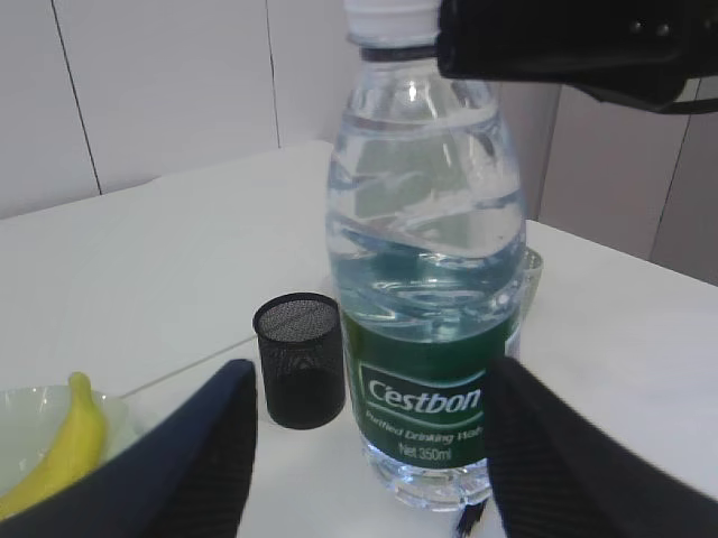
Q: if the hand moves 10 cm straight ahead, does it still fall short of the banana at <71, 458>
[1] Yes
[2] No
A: [1] Yes
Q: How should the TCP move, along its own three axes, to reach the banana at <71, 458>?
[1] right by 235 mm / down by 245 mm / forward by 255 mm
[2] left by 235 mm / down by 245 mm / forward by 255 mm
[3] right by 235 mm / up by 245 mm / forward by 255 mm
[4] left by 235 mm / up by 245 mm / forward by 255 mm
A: [2] left by 235 mm / down by 245 mm / forward by 255 mm
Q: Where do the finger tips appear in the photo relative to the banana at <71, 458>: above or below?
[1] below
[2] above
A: [2] above
